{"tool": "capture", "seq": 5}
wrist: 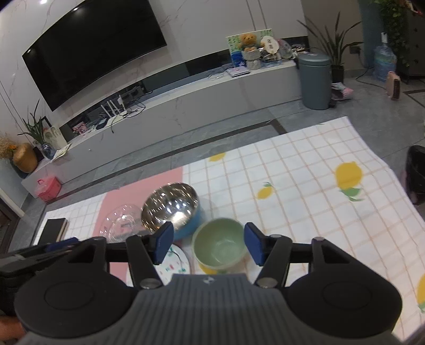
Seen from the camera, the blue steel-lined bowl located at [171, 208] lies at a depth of 16.9in.
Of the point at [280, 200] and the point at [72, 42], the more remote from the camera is the point at [72, 42].
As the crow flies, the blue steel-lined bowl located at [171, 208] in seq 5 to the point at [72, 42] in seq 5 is 63.0in.
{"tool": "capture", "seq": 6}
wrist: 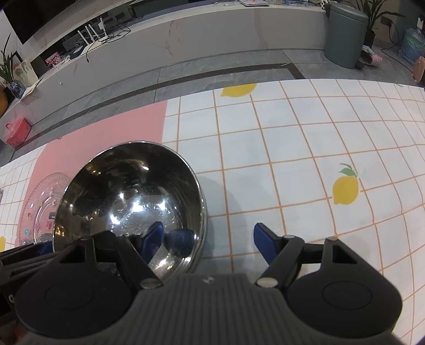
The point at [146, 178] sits 6.5in from the camera.
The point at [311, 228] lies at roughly 6.4in from the camera.
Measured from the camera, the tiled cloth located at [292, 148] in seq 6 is 8.0in away.
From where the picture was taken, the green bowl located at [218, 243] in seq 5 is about 14.4in away.
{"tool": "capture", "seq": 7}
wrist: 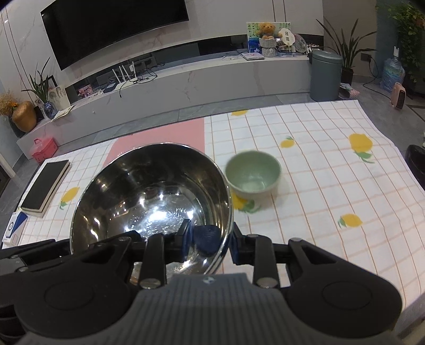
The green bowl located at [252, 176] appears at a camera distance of 14.7in.
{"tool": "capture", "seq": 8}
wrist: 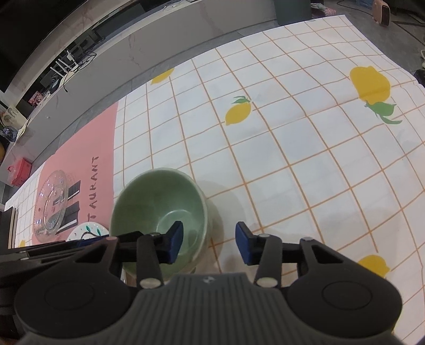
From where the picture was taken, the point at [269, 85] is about 9.6in away.
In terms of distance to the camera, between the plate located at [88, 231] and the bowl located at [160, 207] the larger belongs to the plate.
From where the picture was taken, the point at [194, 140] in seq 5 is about 56.9in away.
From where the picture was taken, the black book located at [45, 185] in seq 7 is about 18.7in away.
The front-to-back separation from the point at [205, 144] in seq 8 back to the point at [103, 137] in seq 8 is 3.4in.
